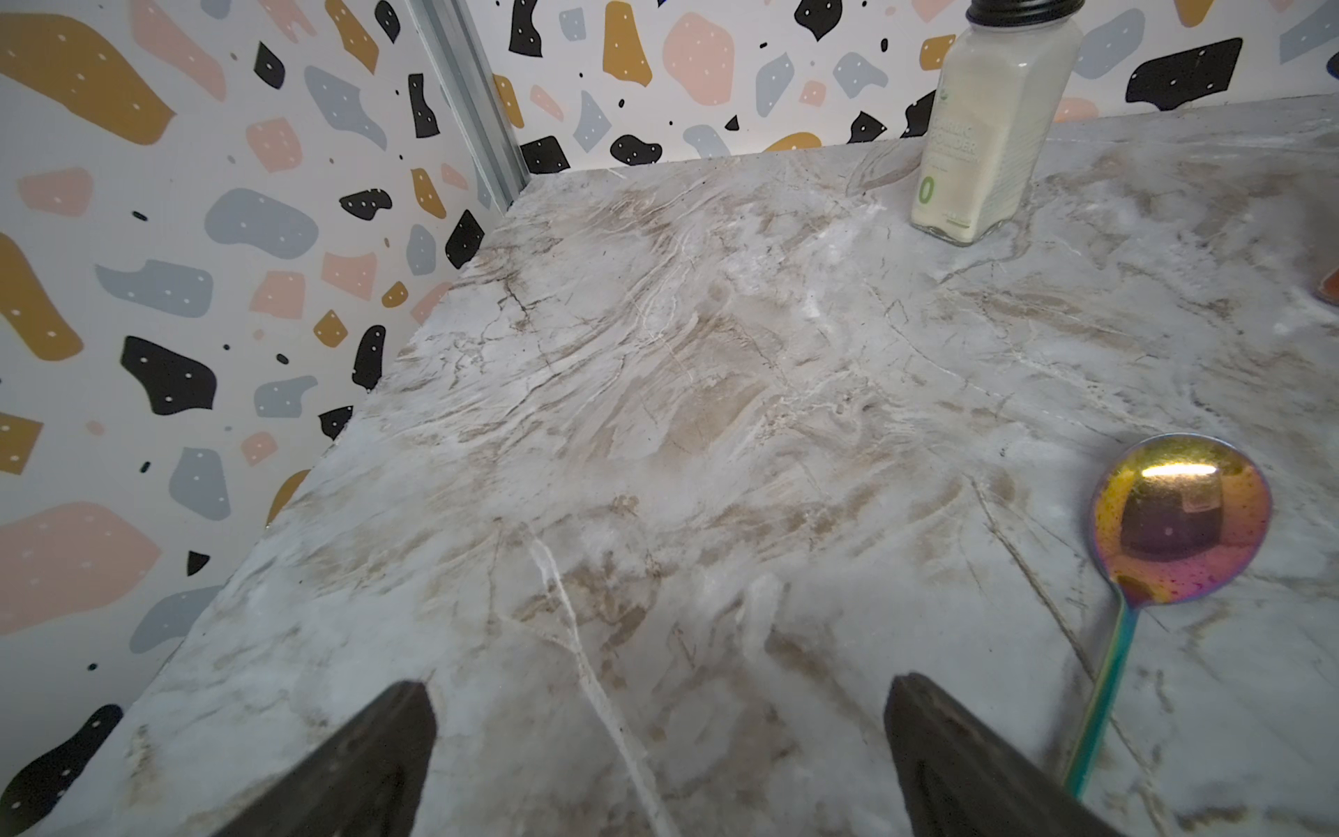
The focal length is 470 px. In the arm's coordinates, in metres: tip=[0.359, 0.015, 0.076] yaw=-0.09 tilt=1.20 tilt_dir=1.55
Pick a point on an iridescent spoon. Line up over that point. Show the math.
Iridescent spoon: at (1181, 522)
Spot straight below the gripper: (699, 761)
Offset right in the image ≈ 0.155 m
Offset up in the image ≈ 0.052 m
Image right, in the arm's axes = (cos(yaw), sin(yaw)) = (cos(-0.09), sin(-0.09)) = (0.996, -0.090)
Image up, in the arm's axes = (-sin(yaw), cos(yaw)) = (0.090, 0.996)
Move = offset right × image right + offset up × image up = 0.155 × (0.996, -0.090) + 0.052 × (0.090, 0.996) = (0.159, 0.038) m
Target = tip + move = (0.359, 0.015) + (0.159, 0.038) = (0.518, 0.053) m
Length of the move = √(0.159² + 0.038²) = 0.163 m
Lined up to begin with (within 0.02 m)? 0.163 ≥ 0.02, so no
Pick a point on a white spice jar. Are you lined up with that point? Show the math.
White spice jar: at (992, 131)
Spot straight below the gripper: (699, 761)
Offset right in the image ≈ 0.157 m
Offset up in the image ≈ 0.220 m
Image right, in the arm's axes = (cos(yaw), sin(yaw)) = (cos(-0.09), sin(-0.09)) = (0.996, -0.090)
Image up, in the arm's axes = (-sin(yaw), cos(yaw)) = (0.090, 0.996)
Move = offset right × image right + offset up × image up = 0.157 × (0.996, -0.090) + 0.220 × (0.090, 0.996) = (0.176, 0.205) m
Target = tip + move = (0.359, 0.015) + (0.176, 0.205) = (0.535, 0.220) m
Length of the move = √(0.176² + 0.205²) = 0.270 m
Lined up (within 0.02 m)? 0.270 ≥ 0.02, so no
